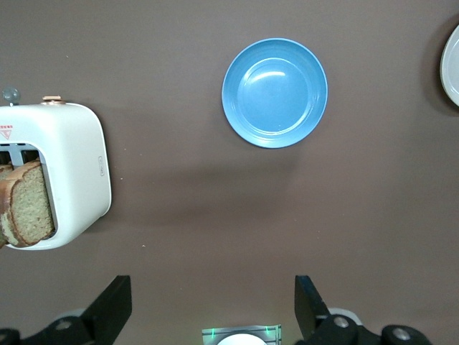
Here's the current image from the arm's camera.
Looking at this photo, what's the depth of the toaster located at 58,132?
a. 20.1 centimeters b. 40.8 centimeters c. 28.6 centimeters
b
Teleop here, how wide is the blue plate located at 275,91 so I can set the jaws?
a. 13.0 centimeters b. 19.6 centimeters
b
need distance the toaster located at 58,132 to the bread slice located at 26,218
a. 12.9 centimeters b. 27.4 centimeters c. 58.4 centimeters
a
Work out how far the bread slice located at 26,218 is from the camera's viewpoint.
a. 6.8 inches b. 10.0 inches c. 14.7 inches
c
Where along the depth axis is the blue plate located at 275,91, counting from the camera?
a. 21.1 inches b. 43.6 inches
a
